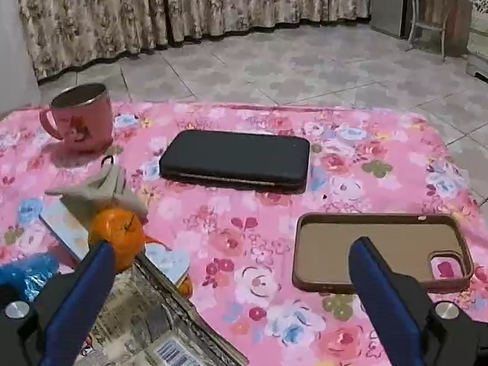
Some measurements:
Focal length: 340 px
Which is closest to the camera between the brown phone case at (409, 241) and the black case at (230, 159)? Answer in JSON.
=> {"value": "brown phone case"}
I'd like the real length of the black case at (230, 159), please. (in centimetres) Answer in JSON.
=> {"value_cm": 15}
